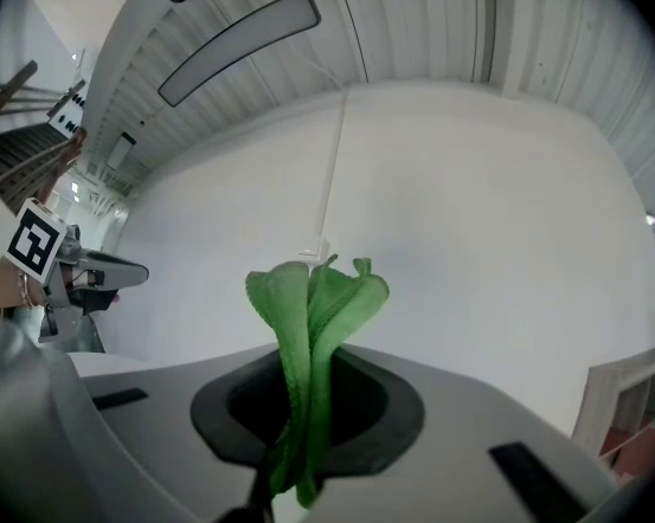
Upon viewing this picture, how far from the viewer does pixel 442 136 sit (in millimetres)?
604

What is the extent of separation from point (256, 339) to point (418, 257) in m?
0.58

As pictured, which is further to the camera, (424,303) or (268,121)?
(268,121)

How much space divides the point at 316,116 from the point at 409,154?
643mm

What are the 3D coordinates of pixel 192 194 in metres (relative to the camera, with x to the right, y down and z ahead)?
(-0.962, -0.478, 1.038)

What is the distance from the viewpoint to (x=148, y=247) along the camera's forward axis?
1051 millimetres

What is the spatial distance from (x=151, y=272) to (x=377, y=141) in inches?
62.48

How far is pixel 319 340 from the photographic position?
0.302ft

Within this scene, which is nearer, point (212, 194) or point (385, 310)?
point (385, 310)

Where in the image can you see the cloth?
(309, 314)

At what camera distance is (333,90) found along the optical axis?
0.97m

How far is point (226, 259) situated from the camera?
0.71m

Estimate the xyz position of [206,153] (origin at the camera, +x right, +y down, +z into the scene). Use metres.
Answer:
(-1.053, -0.956, 1.229)

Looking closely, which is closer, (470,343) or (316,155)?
(470,343)

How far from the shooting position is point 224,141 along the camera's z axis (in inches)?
46.58

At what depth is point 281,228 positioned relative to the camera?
26.66 inches

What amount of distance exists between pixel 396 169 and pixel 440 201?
0.671 feet

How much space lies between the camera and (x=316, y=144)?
78.9 centimetres
